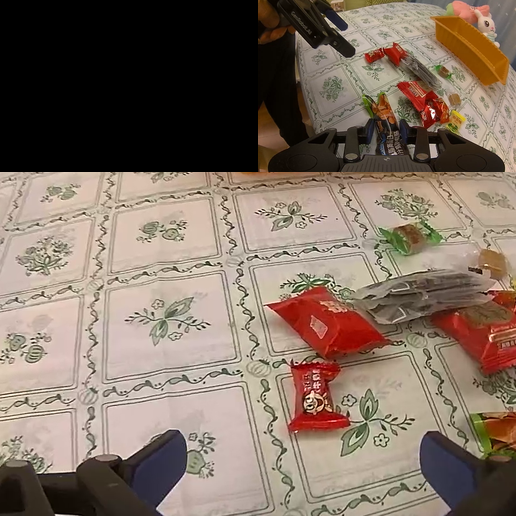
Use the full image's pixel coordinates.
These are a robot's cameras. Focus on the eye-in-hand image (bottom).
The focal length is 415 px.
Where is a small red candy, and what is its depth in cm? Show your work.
Position in the image: (315, 395)
Edge pixels: (317, 360), (320, 430)
Size in the image = √((320 - 317)² + (430 - 360)²) = 70 px
True size ≈ 3.8 cm
Depth = focal length × true size / size in the image = 415 × 3.8 / 70 = 22.5 cm
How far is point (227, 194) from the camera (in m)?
0.328
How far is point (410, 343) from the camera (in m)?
0.254
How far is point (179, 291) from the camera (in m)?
0.265
